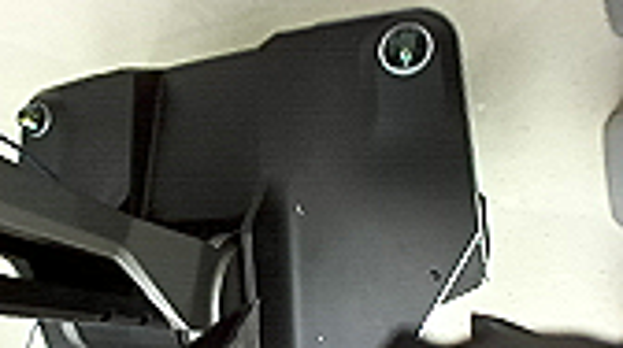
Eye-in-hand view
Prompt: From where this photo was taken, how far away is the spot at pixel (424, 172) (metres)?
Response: I'd estimate 0.343 metres.

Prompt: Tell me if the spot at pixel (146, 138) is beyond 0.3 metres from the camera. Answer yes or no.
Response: Yes.

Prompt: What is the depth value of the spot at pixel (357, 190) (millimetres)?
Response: Somewhere near 357 millimetres.

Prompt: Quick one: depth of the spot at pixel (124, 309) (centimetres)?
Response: Somewhere near 28.8 centimetres.

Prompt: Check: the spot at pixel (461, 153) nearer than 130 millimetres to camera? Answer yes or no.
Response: No.

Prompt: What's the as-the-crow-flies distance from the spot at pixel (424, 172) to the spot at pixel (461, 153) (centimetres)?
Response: The distance is about 4.0 centimetres.

